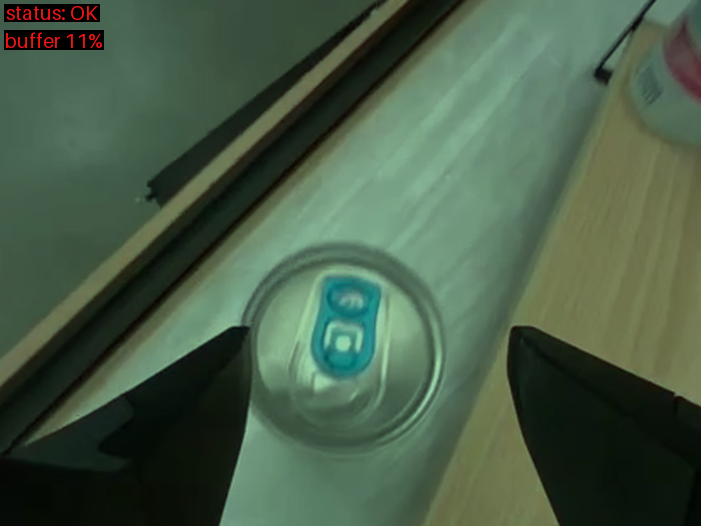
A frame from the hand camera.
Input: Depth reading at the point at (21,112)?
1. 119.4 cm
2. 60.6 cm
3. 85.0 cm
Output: 1. 119.4 cm
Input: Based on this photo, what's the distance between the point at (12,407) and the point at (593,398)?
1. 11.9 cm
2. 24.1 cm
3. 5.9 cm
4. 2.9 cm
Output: 2. 24.1 cm
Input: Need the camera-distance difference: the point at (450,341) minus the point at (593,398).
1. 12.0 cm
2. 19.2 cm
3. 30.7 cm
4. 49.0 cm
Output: 2. 19.2 cm
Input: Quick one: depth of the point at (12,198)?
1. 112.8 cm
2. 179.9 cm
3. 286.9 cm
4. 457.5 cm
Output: 1. 112.8 cm
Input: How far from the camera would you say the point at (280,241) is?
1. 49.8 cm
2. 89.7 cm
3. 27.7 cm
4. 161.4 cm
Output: 3. 27.7 cm
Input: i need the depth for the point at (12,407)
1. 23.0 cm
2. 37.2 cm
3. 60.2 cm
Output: 1. 23.0 cm
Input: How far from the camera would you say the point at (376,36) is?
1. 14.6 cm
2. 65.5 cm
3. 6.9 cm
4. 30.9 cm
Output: 4. 30.9 cm
